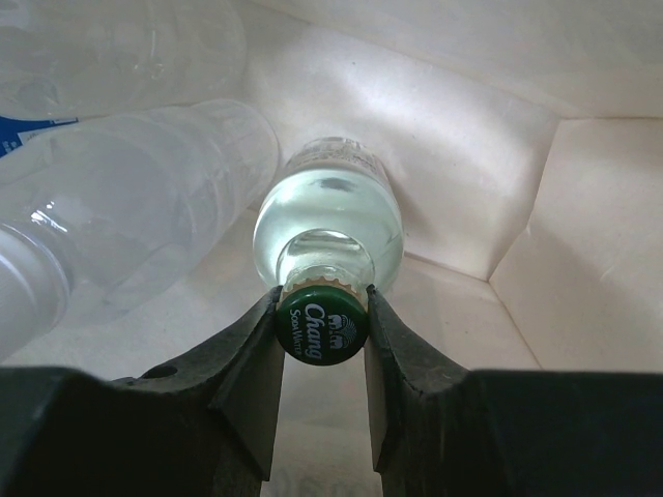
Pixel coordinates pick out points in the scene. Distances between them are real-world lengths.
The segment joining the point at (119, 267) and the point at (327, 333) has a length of 2.5 inches.
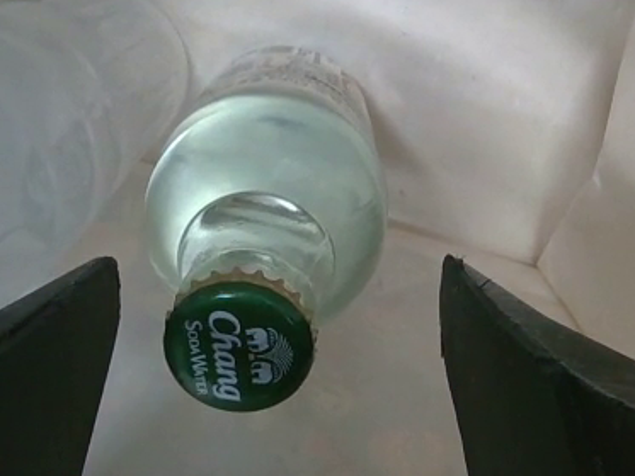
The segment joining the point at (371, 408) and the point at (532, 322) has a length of 3.6 inches.
